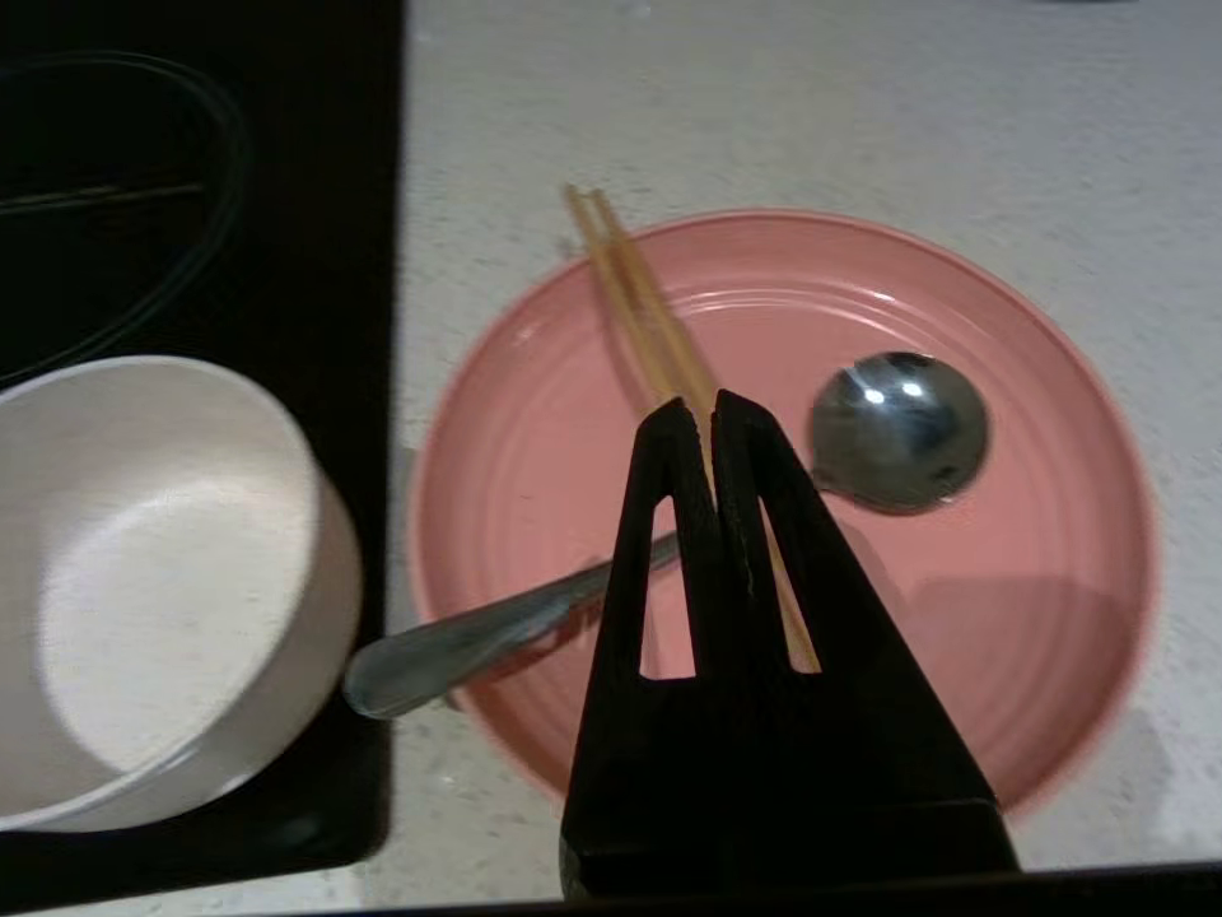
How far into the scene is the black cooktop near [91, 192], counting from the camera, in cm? 34.1 centimeters.
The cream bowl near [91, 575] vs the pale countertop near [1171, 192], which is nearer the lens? The cream bowl.
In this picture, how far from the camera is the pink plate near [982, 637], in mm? 219 millimeters.
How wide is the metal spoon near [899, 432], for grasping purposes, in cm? 5.2 centimeters.
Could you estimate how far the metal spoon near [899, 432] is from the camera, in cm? 24.3 centimeters.
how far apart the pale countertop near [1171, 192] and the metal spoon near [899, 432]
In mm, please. 171 millimeters.
